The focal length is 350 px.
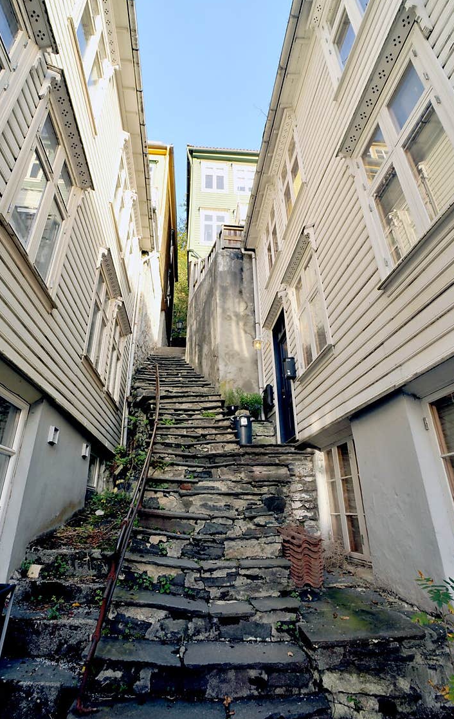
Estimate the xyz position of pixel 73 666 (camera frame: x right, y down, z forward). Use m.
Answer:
(-1.13, 2.26, 2.43)

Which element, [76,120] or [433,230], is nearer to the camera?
[433,230]

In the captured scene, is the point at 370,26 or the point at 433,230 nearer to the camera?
the point at 433,230

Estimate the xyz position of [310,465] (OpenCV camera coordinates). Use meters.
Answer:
(1.35, 1.73, 5.75)

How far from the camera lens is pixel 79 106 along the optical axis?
5086 mm

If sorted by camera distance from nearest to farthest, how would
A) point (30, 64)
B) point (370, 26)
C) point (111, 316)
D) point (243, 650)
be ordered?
1. point (243, 650)
2. point (30, 64)
3. point (370, 26)
4. point (111, 316)

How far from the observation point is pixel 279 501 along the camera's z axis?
16.5ft

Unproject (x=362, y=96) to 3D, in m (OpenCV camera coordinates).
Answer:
(1.53, -2.97, 4.32)

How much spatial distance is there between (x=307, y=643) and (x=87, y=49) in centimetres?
814

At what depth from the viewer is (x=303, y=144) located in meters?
6.93

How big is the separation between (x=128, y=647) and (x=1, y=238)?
11.4ft

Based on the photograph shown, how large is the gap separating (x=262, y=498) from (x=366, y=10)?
6249 mm

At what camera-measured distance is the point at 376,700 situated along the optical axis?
2380mm

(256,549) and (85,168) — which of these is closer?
(256,549)

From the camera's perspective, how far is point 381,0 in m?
4.33

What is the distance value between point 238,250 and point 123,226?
392cm

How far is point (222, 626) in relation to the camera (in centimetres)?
296

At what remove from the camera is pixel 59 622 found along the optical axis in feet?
8.69

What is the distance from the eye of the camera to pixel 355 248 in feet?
15.1

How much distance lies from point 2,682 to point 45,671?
0.28 m

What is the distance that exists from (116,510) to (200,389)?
4.88 m

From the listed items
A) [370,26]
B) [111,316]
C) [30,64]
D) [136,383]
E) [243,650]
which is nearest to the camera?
[243,650]

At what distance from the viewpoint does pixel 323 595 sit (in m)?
3.45
